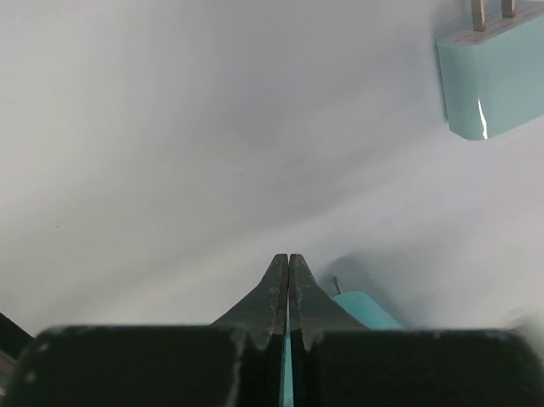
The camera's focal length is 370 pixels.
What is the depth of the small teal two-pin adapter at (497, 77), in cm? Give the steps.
True size: about 4.7 cm
Edge pixels: (497, 14), (497, 134)
Size in the image = 134 - 14 = 120 px
Depth = focal length * true size / size in the image = 370 * 4.7 / 120 = 14.5 cm
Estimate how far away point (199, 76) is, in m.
0.14
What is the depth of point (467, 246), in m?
0.22
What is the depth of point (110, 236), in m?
0.17
